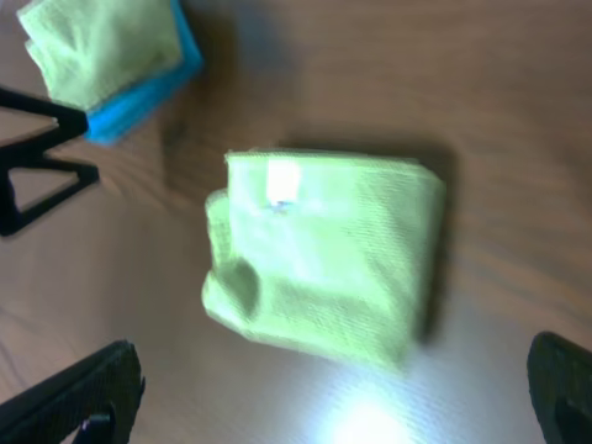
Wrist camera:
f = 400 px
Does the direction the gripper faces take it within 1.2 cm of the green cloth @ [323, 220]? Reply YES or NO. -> NO
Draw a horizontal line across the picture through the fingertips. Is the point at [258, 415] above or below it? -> below
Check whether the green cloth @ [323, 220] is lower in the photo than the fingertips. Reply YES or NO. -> NO
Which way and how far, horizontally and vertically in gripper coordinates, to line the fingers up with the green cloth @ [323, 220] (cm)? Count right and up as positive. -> [-0.1, -2.6]
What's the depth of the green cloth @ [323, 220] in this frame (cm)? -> 23.4
